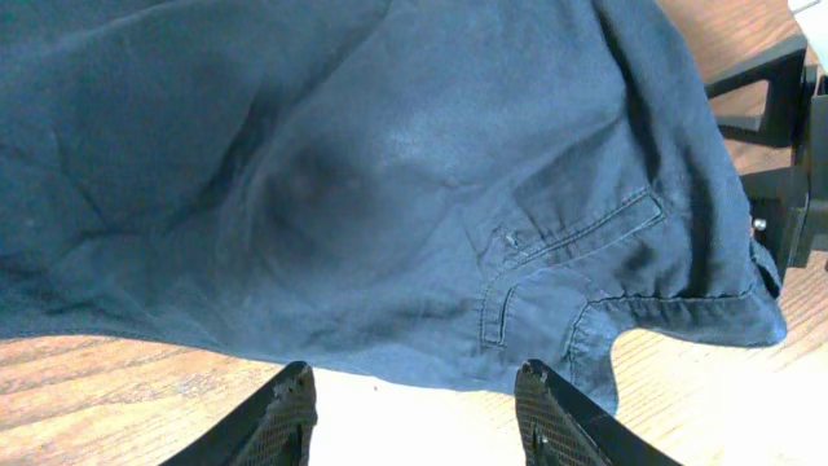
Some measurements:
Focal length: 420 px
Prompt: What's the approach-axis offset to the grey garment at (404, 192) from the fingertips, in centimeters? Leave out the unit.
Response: 15.7

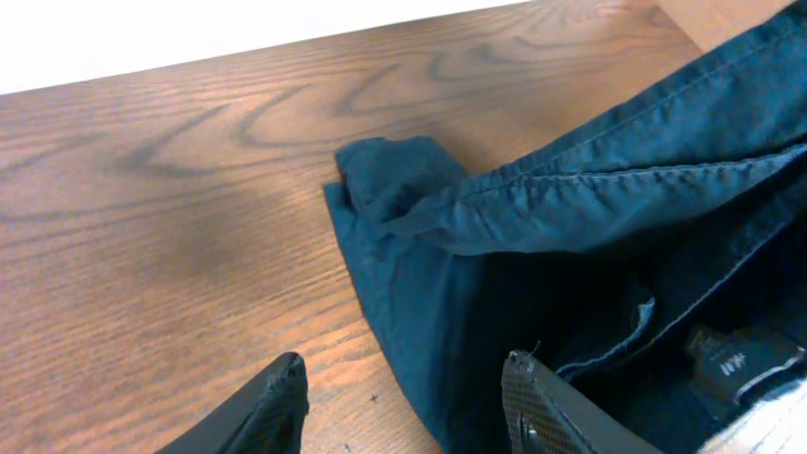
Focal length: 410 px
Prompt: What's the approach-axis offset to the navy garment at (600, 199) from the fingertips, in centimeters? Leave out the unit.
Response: 11.7

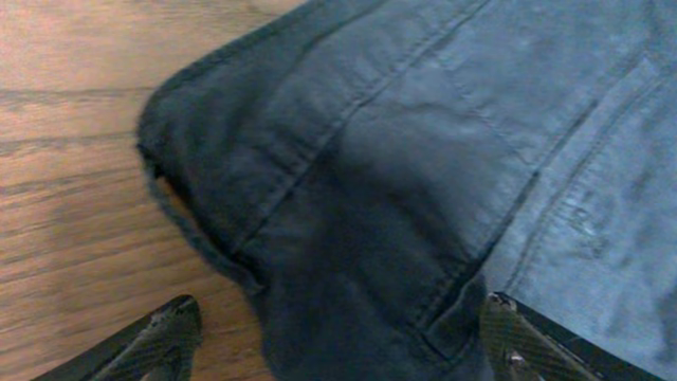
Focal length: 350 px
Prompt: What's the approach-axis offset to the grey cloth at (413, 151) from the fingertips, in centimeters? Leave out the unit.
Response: 4.5

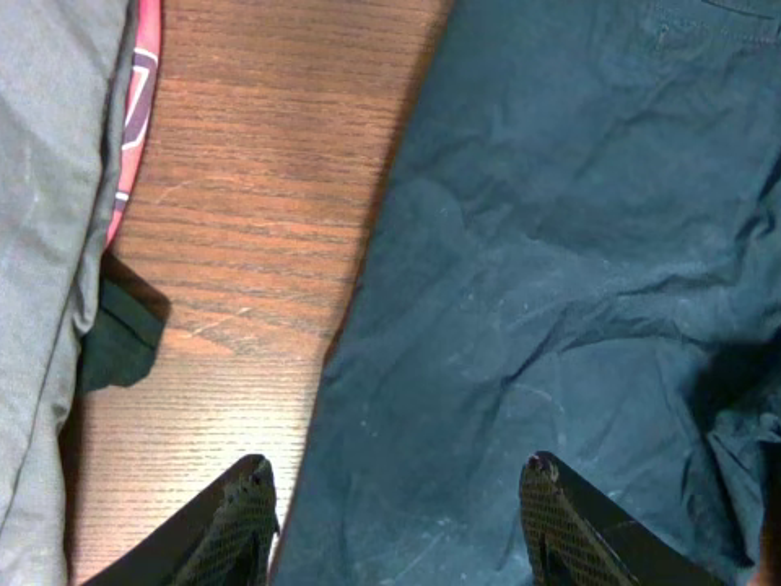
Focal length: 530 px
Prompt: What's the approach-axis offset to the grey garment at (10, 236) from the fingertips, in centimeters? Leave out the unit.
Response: 14.2

